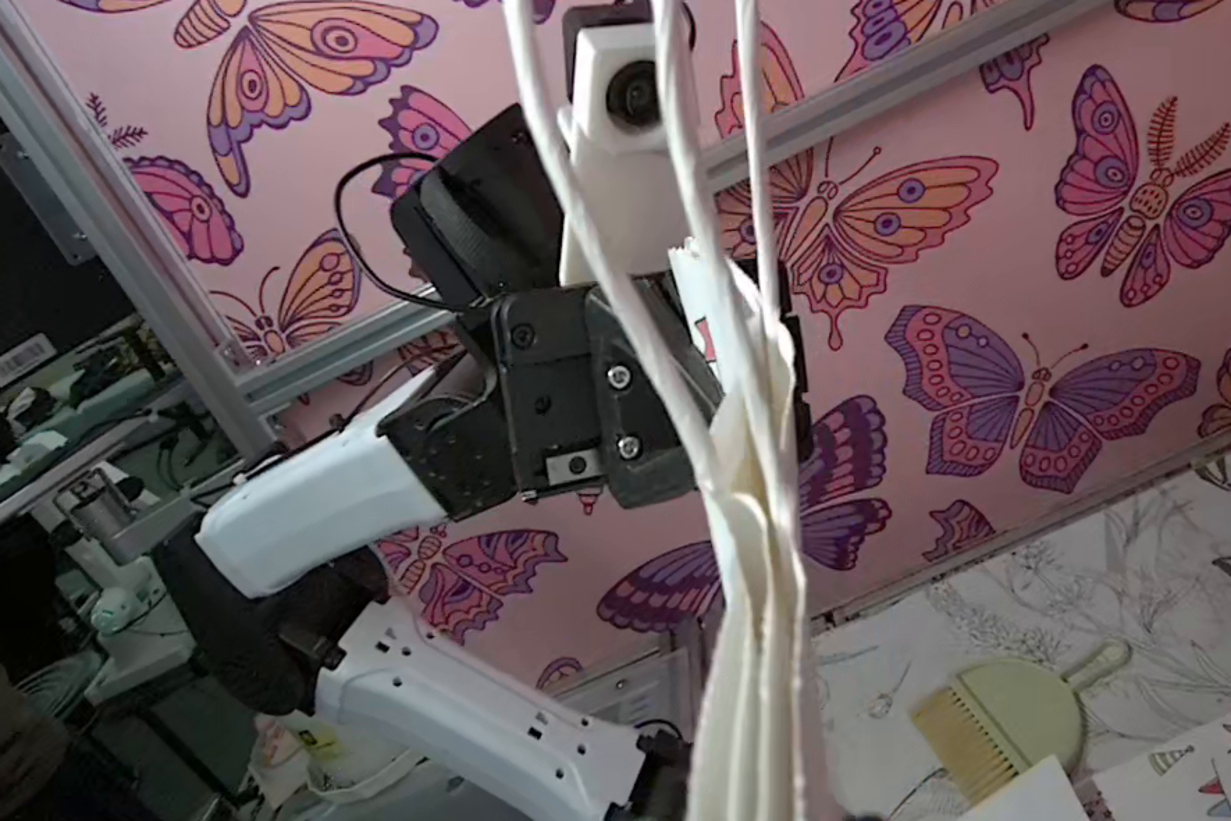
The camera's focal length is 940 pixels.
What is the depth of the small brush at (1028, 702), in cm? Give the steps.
True size: about 7.4 cm
Edge pixels: (1011, 660), (1050, 756)
Apparent size = sqrt((1050 - 1011)^2 + (756 - 660)^2) = 104 px
Depth = focal length * true size / apparent size = 940 * 7.4 / 104 = 66.9 cm
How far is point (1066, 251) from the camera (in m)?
0.818
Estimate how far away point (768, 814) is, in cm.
7.8
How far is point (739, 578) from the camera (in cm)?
9.8
